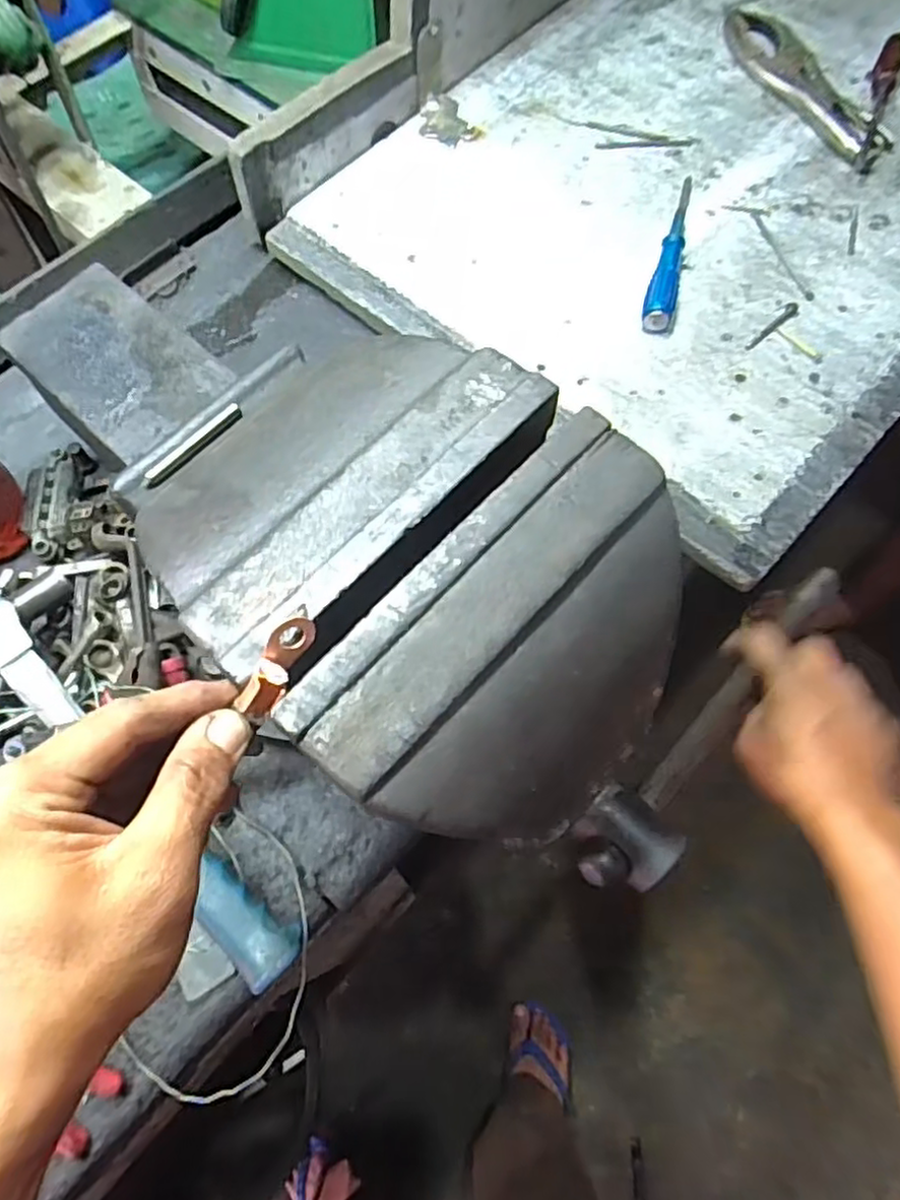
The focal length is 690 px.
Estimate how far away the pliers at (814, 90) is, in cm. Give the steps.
Edges: (724, 13), (888, 151)
Actual size across the line of sight ~ 23.1 cm
Size in pixels = sqrt((888 - 724)**2 + (151 - 13)**2) = 214 px
Depth = focal length * actual size / size in pixels = 690 * 23.1 / 214 = 74.5 cm
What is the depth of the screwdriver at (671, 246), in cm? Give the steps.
Edges: (685, 178), (658, 335)
Actual size across the line of sight ~ 15.2 cm
Size in pixels = sqrt((685 - 658)**2 + (335 - 178)**2) = 159 px
Depth = focal length * actual size / size in pixels = 690 * 15.2 / 159 = 66.0 cm
